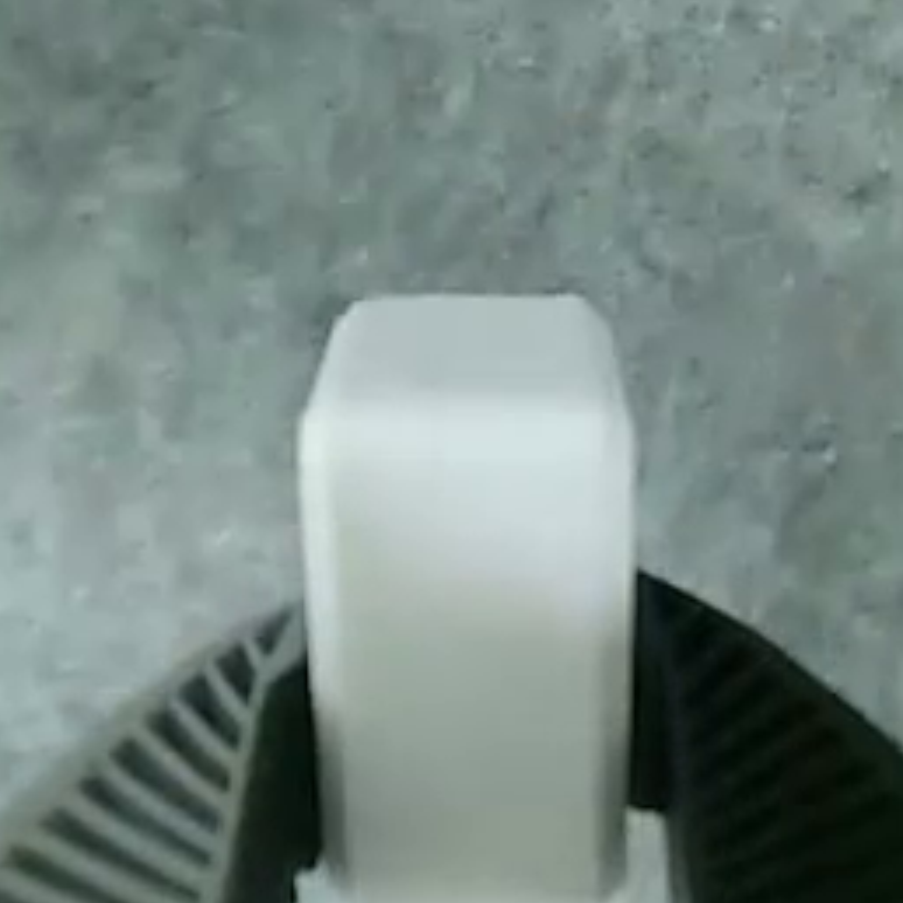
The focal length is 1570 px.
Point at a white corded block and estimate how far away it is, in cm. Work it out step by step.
Location: (460, 533)
Edge pixels: (309, 680), (628, 680)
Apparent size = 628 - 309 = 319 px
True size ≈ 2.3 cm
Depth = focal length × true size / apparent size = 1570 × 2.3 / 319 = 11.3 cm
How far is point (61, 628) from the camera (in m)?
0.202
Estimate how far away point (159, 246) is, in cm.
18.7
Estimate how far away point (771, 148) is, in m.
0.172
